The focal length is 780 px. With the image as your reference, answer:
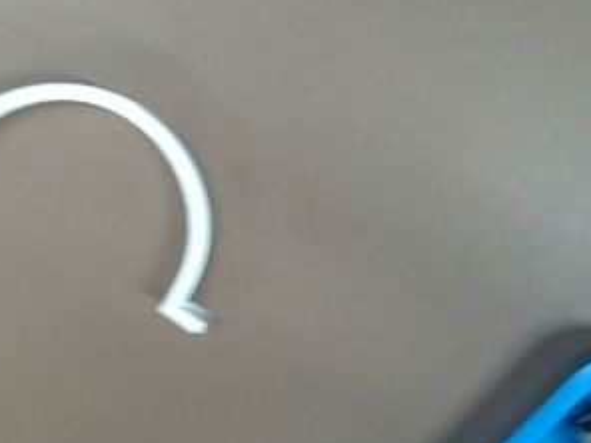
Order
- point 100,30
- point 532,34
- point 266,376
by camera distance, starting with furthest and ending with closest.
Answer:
point 266,376 → point 532,34 → point 100,30

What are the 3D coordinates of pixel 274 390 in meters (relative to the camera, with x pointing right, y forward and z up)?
(-0.014, 0.487, -0.107)

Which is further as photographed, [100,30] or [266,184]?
[266,184]

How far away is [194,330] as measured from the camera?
1.544 feet

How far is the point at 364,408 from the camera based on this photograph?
49.7 centimetres

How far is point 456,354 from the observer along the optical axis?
49.4 centimetres

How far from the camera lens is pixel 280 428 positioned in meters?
0.49

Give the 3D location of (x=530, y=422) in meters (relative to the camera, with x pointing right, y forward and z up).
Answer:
(0.136, 0.475, -0.119)

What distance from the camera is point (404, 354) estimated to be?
491 millimetres

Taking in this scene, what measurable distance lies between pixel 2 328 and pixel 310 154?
0.707 feet

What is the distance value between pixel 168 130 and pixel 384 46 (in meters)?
0.13

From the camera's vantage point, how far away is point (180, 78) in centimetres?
43.6

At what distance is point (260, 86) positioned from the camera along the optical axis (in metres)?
0.44

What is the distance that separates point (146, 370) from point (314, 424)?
4.45 inches

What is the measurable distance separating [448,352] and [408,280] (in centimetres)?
5.4

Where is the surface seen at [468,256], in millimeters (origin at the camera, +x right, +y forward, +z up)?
(100, 480, -22)

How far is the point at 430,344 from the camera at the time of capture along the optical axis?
0.49m

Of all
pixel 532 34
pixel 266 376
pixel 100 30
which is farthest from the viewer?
pixel 266 376

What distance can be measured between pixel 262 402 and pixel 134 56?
0.739 ft

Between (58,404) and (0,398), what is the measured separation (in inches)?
1.49

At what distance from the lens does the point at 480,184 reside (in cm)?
47.0

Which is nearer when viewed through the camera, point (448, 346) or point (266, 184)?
point (266, 184)

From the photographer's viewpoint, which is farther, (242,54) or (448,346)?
(448,346)
